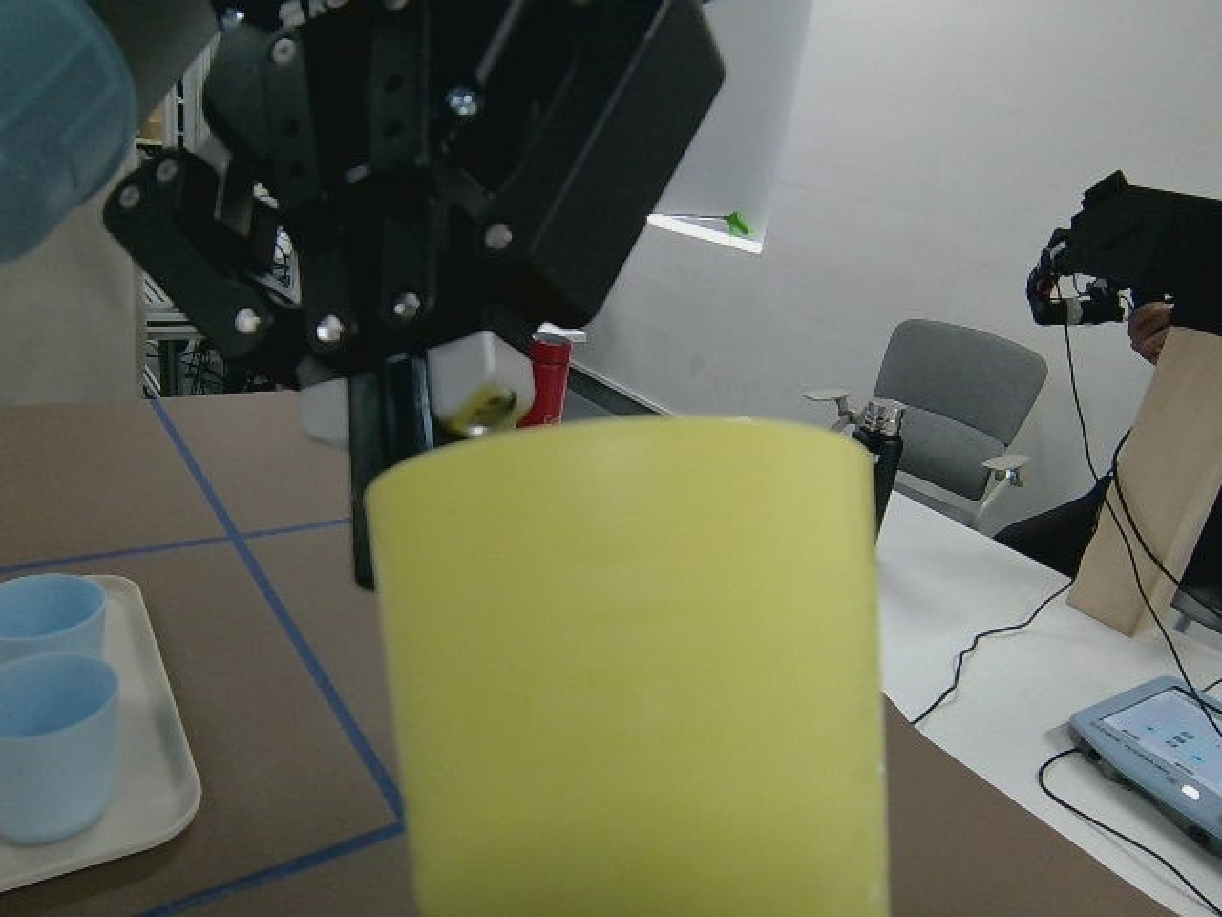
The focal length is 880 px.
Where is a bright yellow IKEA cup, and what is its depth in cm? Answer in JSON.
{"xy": [631, 621], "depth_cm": 11.0}
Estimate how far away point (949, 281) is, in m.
2.71
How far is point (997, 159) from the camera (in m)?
2.56
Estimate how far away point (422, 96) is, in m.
0.17
